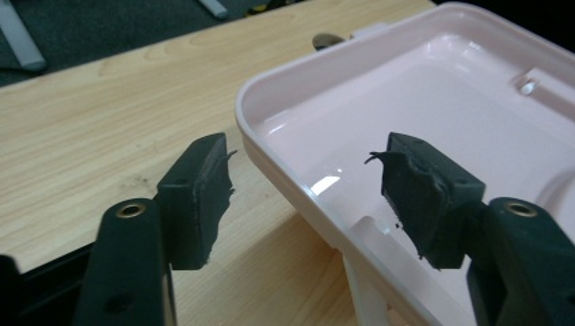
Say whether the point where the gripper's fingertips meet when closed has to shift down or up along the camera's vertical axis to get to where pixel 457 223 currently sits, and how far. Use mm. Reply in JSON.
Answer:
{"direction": "down", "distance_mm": 20}

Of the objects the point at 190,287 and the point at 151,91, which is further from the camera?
the point at 151,91

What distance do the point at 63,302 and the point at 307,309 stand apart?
0.477 ft

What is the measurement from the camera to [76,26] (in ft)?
3.864

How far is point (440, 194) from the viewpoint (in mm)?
75

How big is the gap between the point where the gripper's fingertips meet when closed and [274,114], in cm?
4.4

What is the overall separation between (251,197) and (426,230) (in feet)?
0.485

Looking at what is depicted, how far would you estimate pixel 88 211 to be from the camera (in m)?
0.185

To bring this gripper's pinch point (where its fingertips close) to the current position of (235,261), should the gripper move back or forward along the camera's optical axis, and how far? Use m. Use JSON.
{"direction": "forward", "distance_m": 0.079}

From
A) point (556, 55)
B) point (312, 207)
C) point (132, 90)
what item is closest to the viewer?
point (312, 207)

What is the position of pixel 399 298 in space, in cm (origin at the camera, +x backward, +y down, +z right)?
(-8.2, 3.8, 3.1)

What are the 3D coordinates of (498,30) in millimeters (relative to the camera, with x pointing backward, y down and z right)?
(-203, -92, 146)

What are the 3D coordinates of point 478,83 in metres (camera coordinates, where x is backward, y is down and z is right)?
(-0.205, -0.056, 0.134)

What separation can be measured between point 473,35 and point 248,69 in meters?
0.190

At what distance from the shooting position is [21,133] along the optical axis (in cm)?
20.4

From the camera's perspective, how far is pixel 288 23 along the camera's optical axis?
1.139 feet

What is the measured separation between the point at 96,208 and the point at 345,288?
168 millimetres

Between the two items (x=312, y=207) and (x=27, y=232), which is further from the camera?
(x=27, y=232)

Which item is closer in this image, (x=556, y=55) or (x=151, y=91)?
(x=556, y=55)

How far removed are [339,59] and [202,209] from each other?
118 mm

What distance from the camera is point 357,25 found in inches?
14.90

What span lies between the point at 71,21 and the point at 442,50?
1.475m

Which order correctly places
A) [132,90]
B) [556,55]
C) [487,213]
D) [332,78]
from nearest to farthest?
1. [487,213]
2. [332,78]
3. [556,55]
4. [132,90]

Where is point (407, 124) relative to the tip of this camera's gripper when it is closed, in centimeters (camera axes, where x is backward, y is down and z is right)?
(-6.8, -1.9, 6.7)

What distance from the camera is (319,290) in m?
0.189

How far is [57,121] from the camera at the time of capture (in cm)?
21.5

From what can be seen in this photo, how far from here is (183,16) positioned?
134.5 centimetres
